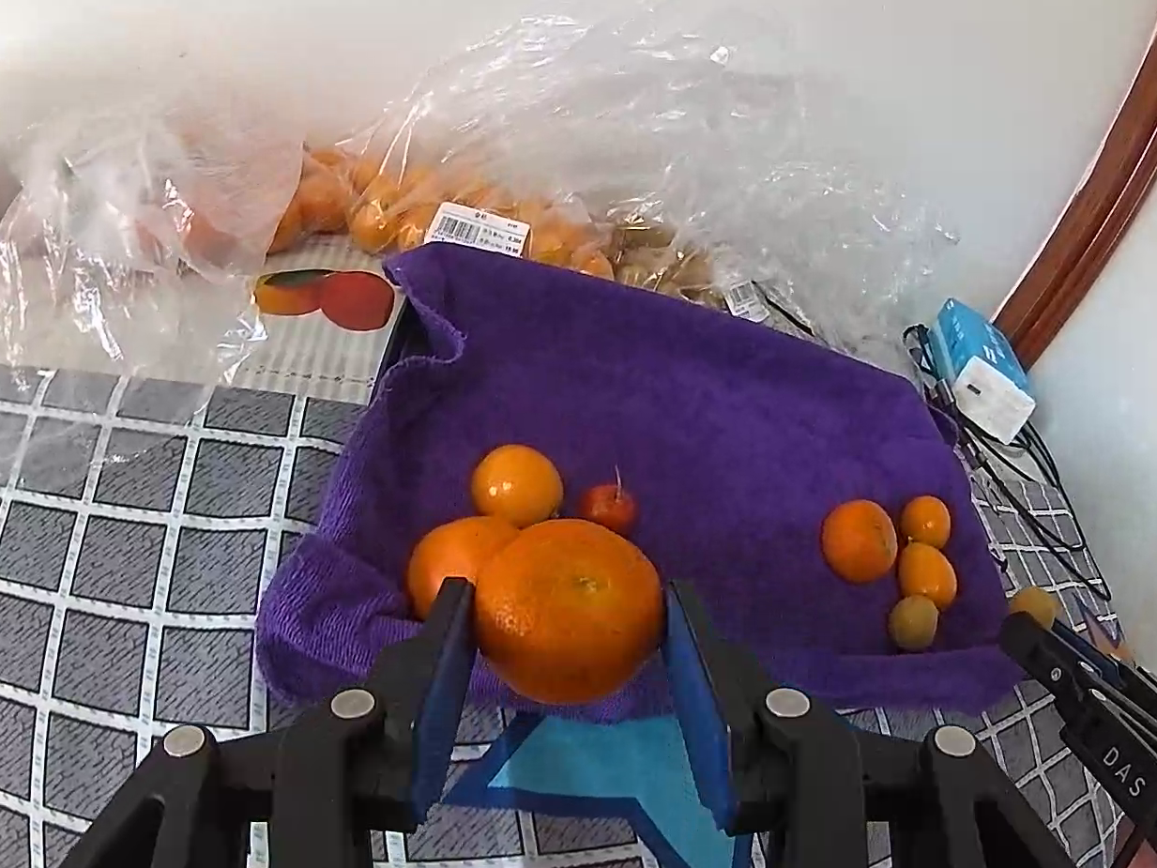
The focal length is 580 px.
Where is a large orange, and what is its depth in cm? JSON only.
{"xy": [569, 615], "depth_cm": 10.3}
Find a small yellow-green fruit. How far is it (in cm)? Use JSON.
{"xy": [913, 618], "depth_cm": 23.2}
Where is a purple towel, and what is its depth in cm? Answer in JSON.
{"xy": [736, 428], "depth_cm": 30.7}
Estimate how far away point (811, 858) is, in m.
0.046
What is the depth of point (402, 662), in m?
0.084
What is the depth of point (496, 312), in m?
0.285
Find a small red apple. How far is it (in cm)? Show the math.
Position in the image: (611, 505)
Edges: (584, 493), (636, 516)
Span in pixels = sqrt((636 - 584)^2 + (516 - 493)^2) = 57 px
Real span: about 2.3 cm
Depth = focal length * real span / span in pixels = 580 * 2.3 / 57 = 23.4 cm
